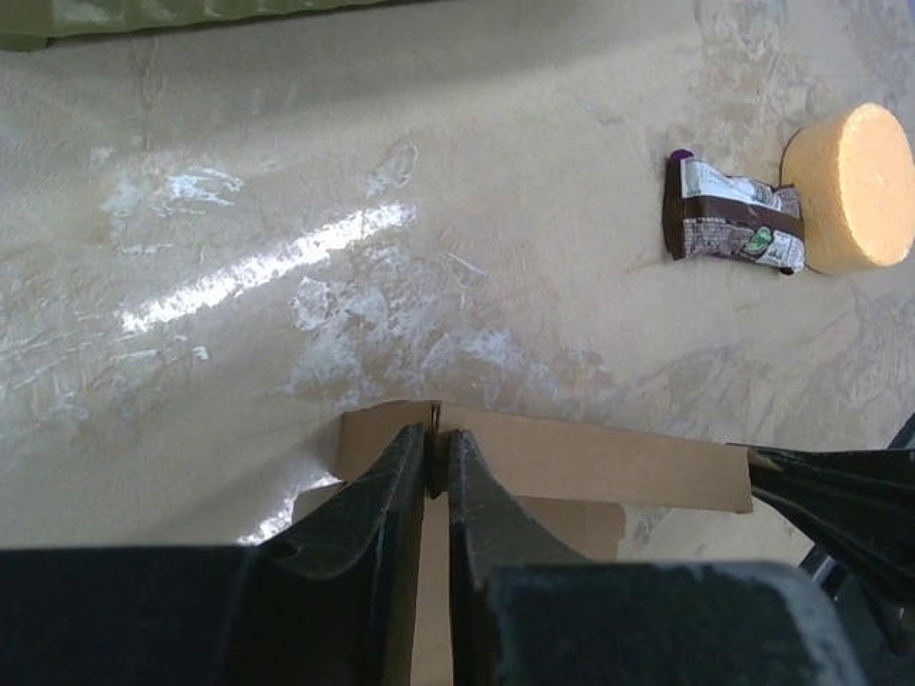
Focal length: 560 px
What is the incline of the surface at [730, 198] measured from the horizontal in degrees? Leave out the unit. 7
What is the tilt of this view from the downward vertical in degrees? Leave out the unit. 29
